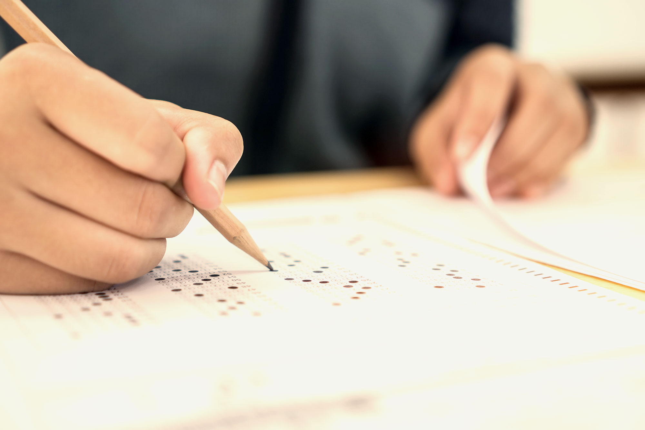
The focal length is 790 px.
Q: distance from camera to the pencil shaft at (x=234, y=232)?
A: 27.9 centimetres
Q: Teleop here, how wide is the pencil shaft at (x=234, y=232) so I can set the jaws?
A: 0.8 centimetres
